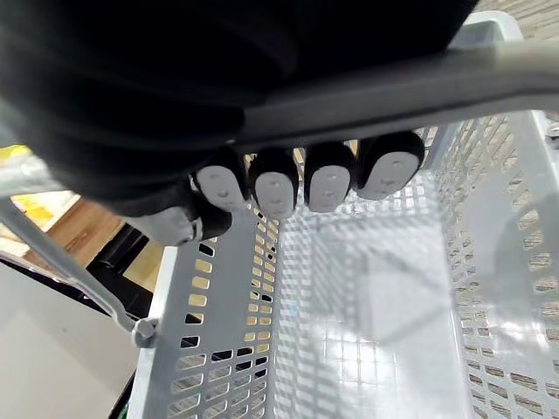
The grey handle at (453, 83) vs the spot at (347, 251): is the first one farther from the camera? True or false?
false
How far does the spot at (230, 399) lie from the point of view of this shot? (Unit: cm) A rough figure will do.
about 24 cm
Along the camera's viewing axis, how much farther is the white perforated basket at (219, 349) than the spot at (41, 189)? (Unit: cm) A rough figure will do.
about 15 cm
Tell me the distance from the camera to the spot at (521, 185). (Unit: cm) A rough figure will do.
about 14 cm
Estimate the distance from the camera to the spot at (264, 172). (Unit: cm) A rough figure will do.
about 7 cm
